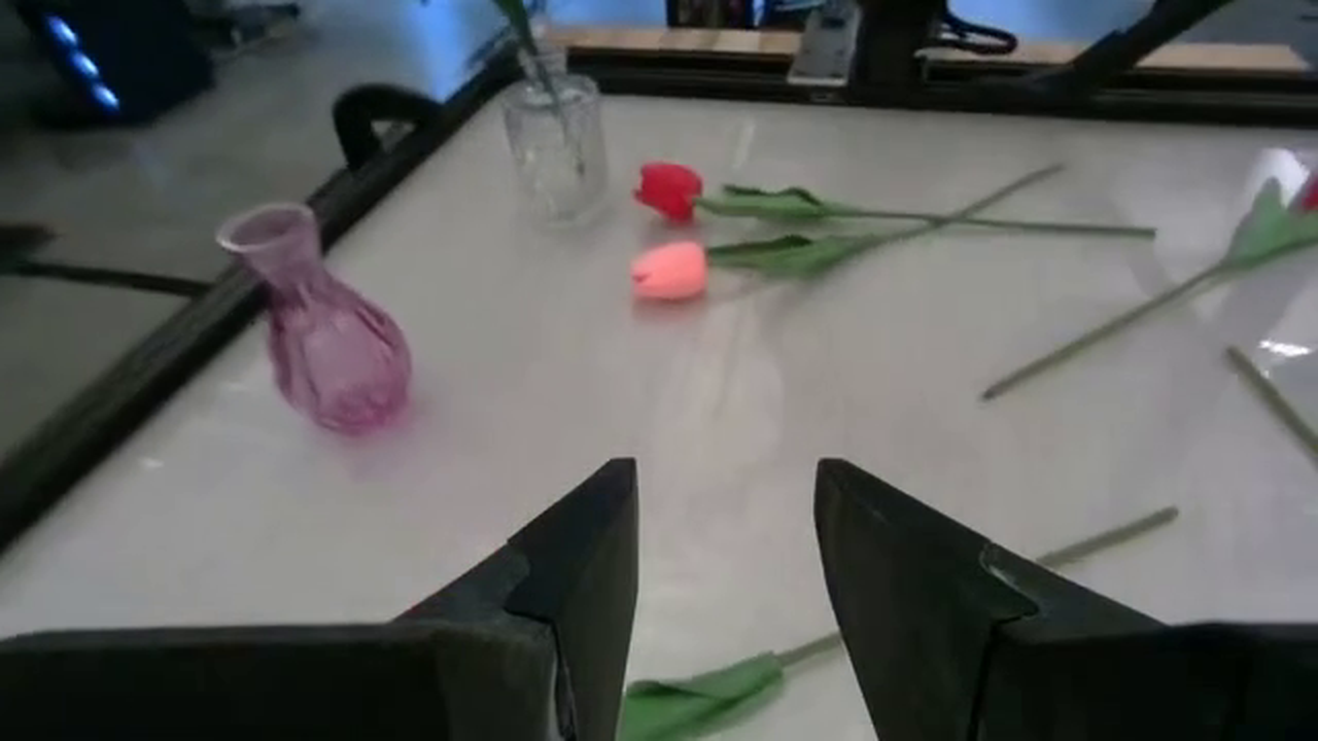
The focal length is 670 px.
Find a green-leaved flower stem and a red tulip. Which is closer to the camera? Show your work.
Green-leaved flower stem: pixel (1220, 268), depth: about 38.4 cm
Red tulip: pixel (670, 188), depth: about 43.5 cm
Compare the depths: 38.4 < 43.5
Answer: green-leaved flower stem
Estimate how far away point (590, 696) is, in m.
0.072
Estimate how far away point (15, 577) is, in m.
0.287
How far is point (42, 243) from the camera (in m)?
2.105
